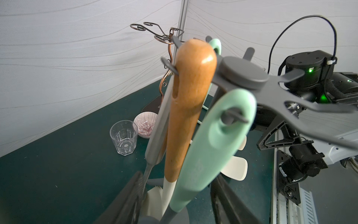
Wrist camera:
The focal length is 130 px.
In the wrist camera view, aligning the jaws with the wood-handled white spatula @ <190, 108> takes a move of 0.7 cm to the right and 5.8 cm up.
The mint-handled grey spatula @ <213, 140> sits 5.9 cm from the gripper's fingertips.
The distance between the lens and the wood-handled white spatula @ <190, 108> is 6.5 cm.
